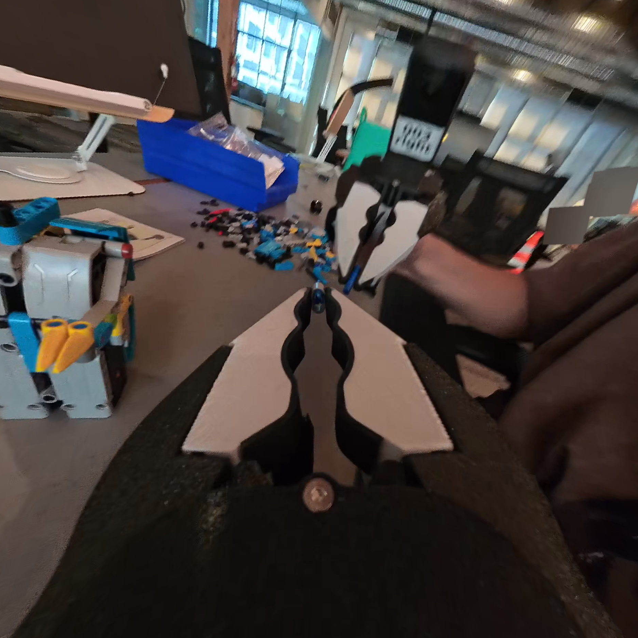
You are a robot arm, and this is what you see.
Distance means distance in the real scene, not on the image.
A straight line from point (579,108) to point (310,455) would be 7.12 meters long.
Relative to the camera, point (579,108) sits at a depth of 4.52 meters.
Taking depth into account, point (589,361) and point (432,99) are 0.27 meters apart.
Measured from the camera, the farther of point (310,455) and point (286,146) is point (286,146).
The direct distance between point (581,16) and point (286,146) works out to 4.00 meters.
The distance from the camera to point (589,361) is 0.26 meters.
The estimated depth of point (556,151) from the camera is 4.90 meters.
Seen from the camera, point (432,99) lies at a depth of 0.20 meters.
